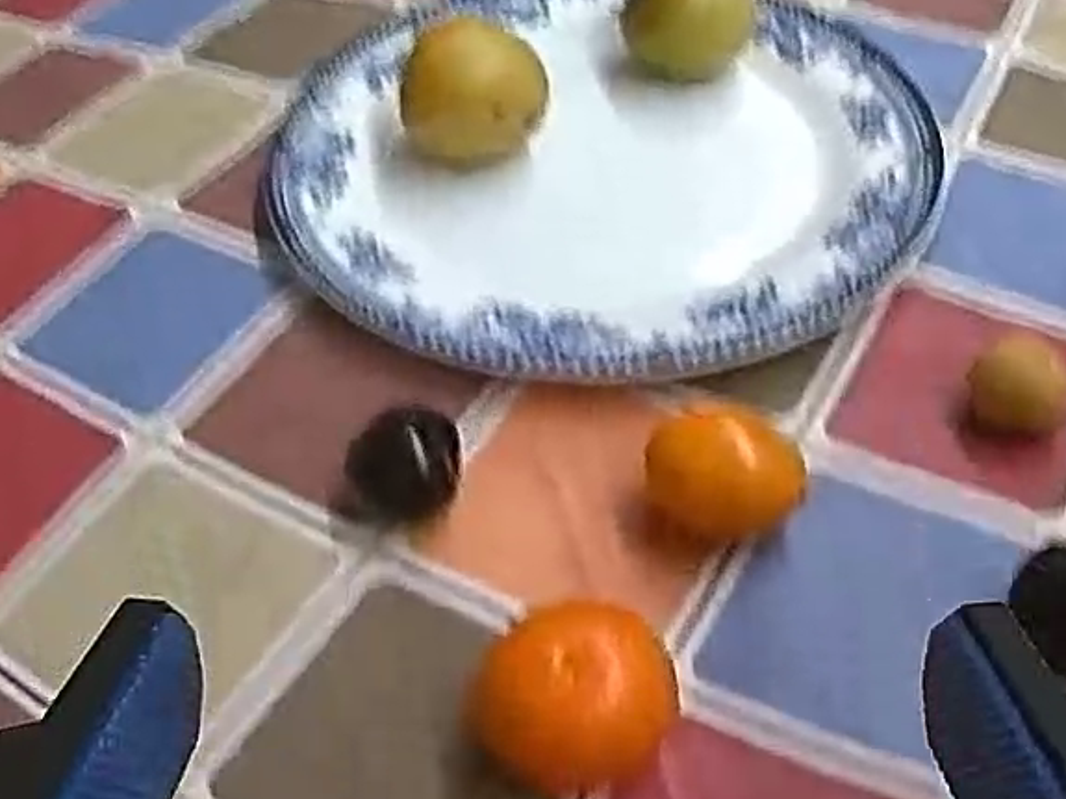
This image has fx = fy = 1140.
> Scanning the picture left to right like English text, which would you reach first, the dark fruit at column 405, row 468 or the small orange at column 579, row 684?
the dark fruit
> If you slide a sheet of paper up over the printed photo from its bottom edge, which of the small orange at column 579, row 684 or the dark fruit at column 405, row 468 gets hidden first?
the small orange
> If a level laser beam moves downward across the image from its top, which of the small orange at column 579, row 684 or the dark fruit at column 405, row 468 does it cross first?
the dark fruit
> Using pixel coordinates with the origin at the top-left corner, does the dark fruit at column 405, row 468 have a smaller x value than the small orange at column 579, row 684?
yes
